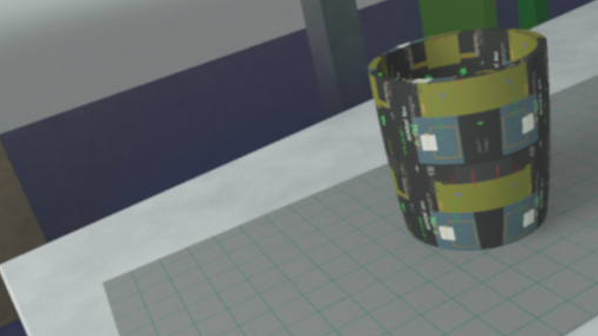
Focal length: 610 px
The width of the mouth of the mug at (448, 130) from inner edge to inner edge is 0.09 m.
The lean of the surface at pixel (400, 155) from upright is 3°.
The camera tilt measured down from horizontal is 23°.
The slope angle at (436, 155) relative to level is 88°.
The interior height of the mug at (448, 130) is 0.10 m.
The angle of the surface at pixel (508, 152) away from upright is 3°.
